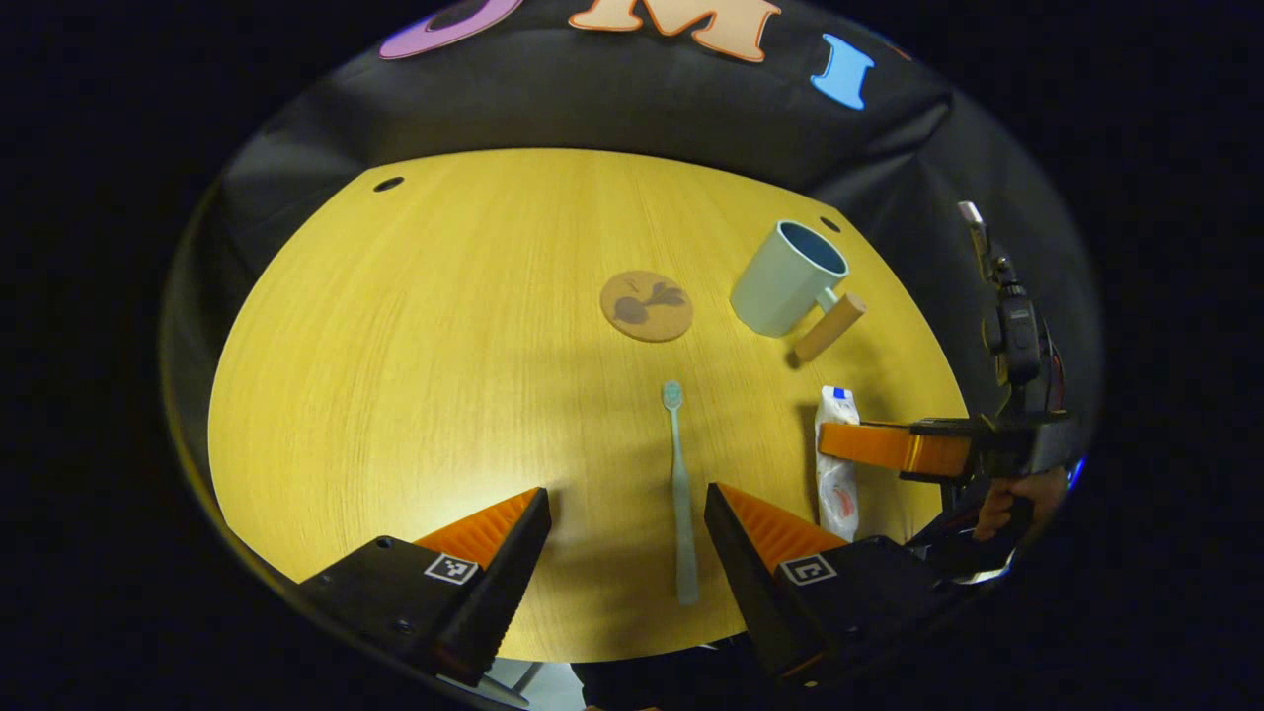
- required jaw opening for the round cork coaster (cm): 8.2
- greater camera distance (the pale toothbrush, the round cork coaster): round cork coaster
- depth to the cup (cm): 20.8
